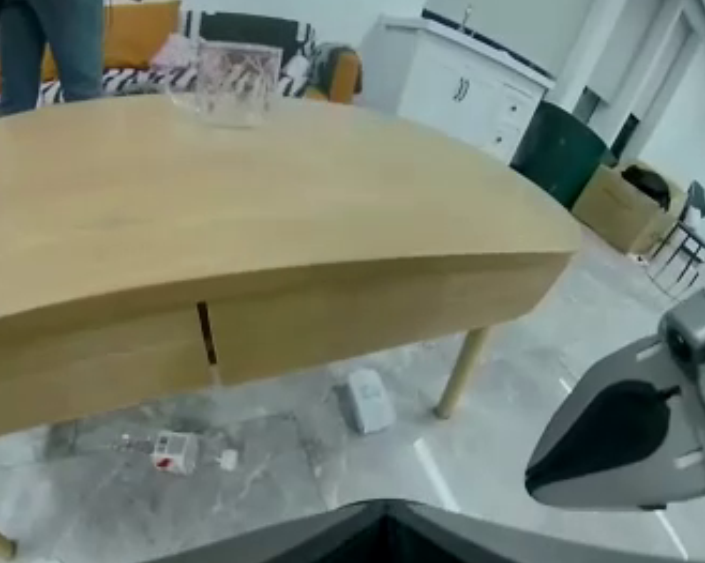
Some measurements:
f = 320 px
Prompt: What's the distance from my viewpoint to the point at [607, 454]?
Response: Maybe 4.7 in.

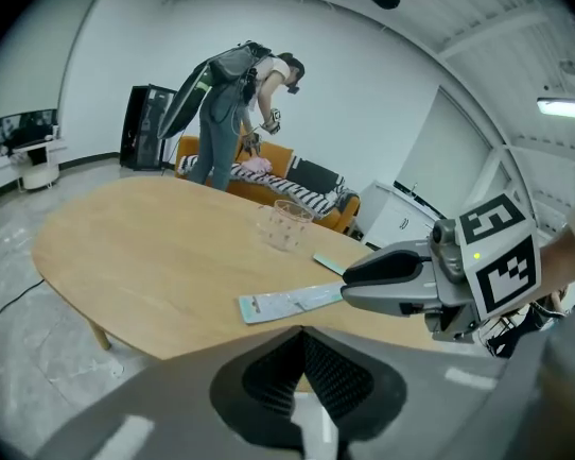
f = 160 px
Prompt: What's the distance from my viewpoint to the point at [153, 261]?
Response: Maybe 7.7 in.

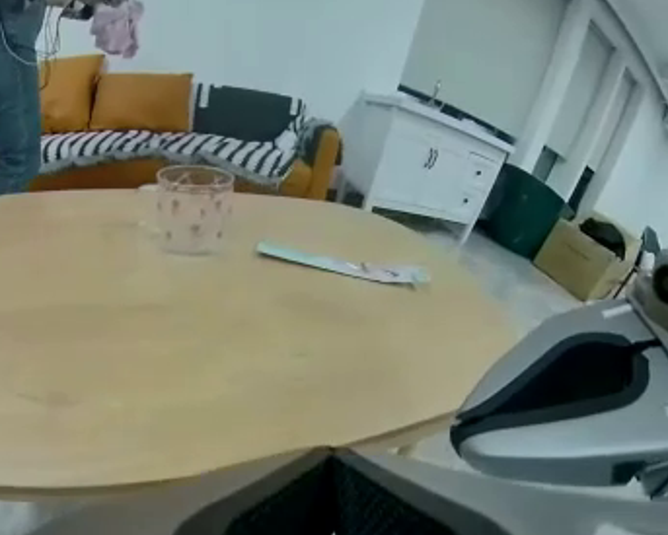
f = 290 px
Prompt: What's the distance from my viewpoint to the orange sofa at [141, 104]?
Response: Maybe 49.8 in.

